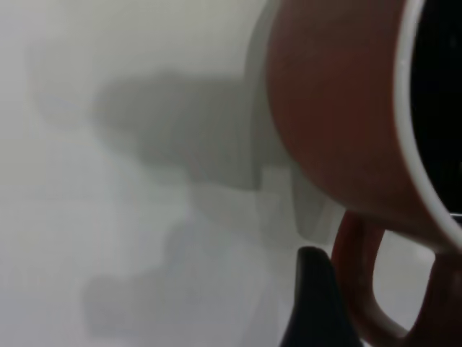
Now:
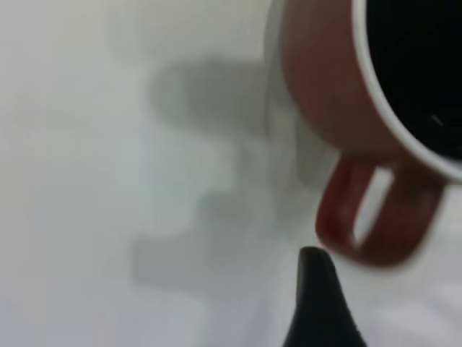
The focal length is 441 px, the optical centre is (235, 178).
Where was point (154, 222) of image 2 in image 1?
out of view
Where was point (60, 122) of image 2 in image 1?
out of view
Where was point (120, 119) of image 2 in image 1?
out of view
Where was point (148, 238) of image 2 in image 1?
out of view
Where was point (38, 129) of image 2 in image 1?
out of view
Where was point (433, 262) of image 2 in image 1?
out of view
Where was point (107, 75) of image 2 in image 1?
out of view
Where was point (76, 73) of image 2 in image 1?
out of view
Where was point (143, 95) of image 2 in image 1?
out of view
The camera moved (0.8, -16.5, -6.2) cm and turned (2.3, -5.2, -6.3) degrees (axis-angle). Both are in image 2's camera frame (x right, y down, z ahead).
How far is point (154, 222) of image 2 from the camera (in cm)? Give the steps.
Same point in image 1: out of view, so can't triangulate
Depth by eye ~ 22.3 cm
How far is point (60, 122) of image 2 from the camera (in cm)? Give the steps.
Same point in image 1: out of view, so can't triangulate
Depth by eye ~ 21.5 cm
